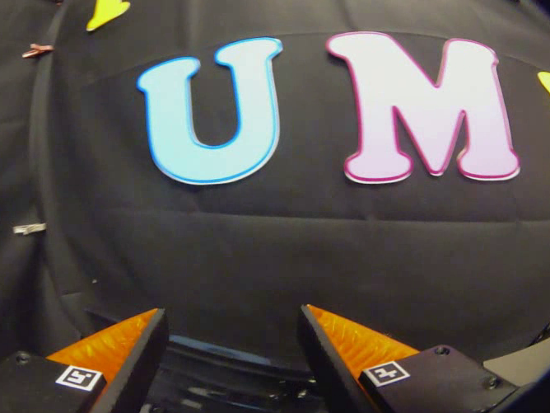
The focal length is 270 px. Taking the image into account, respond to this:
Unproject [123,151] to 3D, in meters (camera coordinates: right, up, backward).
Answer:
(-0.366, 0.156, -0.570)

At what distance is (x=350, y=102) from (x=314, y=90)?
2.73 inches

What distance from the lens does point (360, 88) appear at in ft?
1.37

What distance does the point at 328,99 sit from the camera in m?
0.44

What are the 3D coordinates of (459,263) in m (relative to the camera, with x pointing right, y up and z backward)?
(0.362, -0.124, -0.422)

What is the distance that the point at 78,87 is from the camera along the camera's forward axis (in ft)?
1.90

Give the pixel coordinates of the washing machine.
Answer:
(235, 397)

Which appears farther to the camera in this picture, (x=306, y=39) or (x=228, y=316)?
(x=228, y=316)

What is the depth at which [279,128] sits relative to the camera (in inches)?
18.53

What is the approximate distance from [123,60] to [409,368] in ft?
2.64

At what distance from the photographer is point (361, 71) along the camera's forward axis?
410 millimetres

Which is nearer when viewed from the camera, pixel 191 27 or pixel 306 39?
pixel 306 39

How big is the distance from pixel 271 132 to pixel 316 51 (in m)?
0.20

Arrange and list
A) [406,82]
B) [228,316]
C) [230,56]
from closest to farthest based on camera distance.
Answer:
[406,82]
[230,56]
[228,316]

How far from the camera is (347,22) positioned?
15.38 inches

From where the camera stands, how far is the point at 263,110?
0.47 m

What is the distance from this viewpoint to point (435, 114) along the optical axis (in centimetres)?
39.1

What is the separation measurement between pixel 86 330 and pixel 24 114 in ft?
3.05
